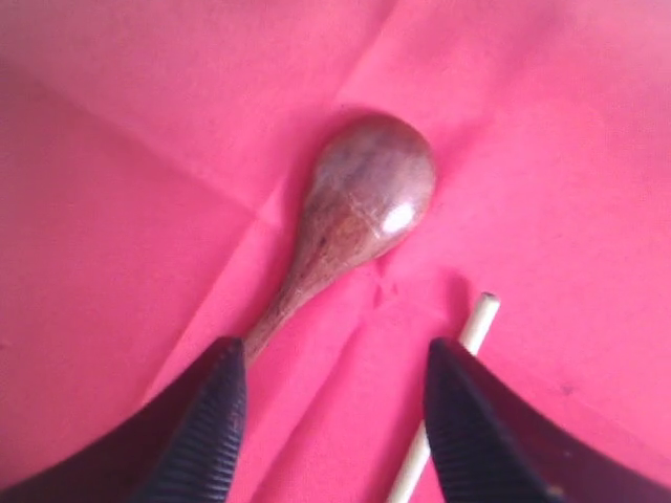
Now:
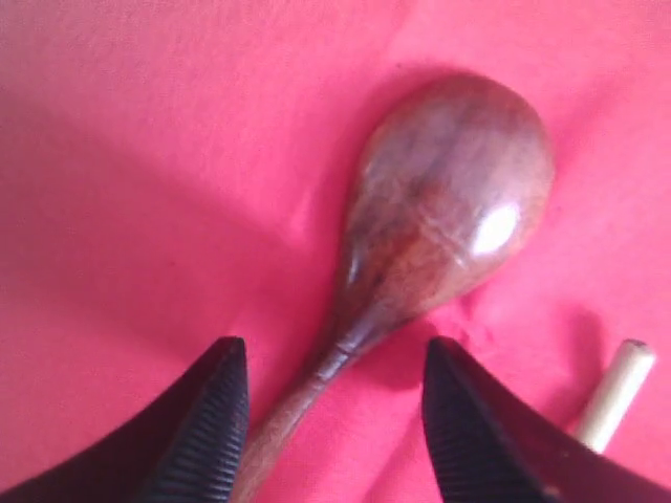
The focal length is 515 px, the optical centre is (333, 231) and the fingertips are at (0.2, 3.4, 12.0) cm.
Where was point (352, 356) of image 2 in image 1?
[304, 296]
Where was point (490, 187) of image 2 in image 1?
[394, 184]
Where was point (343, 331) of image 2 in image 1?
[298, 279]
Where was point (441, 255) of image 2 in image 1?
[363, 226]
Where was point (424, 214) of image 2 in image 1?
[353, 199]
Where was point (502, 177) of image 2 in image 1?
[402, 179]
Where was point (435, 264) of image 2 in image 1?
[359, 232]
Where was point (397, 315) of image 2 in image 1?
[334, 267]
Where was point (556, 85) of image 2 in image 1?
[439, 125]
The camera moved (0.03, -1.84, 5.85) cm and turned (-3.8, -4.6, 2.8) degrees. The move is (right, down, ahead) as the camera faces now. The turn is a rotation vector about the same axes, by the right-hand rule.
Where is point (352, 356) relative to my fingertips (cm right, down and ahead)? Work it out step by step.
Match in image 1: (304, 296)
Lens distortion: small
With the camera's turn undone = (304, 296) rotated by (3.8, 4.6, -2.8) degrees = (348, 262)
Parallax in y = 262 - 356 = -94 px
Pixels from centre = 262 - 231 = 31 px
Depth = (focal length × move down - pixels from centre × move ahead) / parallax = (515 × (-1.84) - 31 × 5.85) / (-94) = (-947.6 - 181.35) / (-94) = -1128.95 / (-94) = 12.0 cm
Right of the camera = (x - centre x) × depth / focal length = (352 - 333) × 12.0 / 515 = 0.4 cm
Down from the camera = (y - centre y) × depth / focal length = (356 - 231) × 12.0 / 515 = 2.9 cm
From the fingertips = (right, down, depth) - fingertips = (0.4, 2.9, 12.0) - (0.2, 3.4, 12.0) = (0.2, -0.5, 0.0) cm
If I closed now, would that point be between the fingertips? yes
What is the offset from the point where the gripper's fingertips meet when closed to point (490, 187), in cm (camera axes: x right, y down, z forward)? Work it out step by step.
Match in image 1: (394, 184)
Lens distortion: small
With the camera's turn undone = (394, 184) rotated by (3.8, 4.6, -2.8) degrees = (434, 144)
Parallax in x = 434 - 490 = -56 px
Pixels from centre = 434 - 333 = 101 px
Depth = (focal length × move right - pixels from centre × move ahead) / parallax = (515 × 0.03 - 101 × 5.85) / (-56) = (15.45 - 590.85) / (-56) = -575.4 / (-56) = 10.3 cm
Right of the camera = (x - centre x) × depth / focal length = (490 - 333) × 10.3 / 515 = 3.1 cm
Down from the camera = (y - centre y) × depth / focal length = (187 - 231) × 10.3 / 515 = -0.9 cm
From the fingertips = (right, down, depth) - fingertips = (3.1, -0.9, 10.3) - (0.2, 3.4, 12.0) = (2.9, -4.3, -1.7) cm
If I closed now, would that point be between the fingertips? no
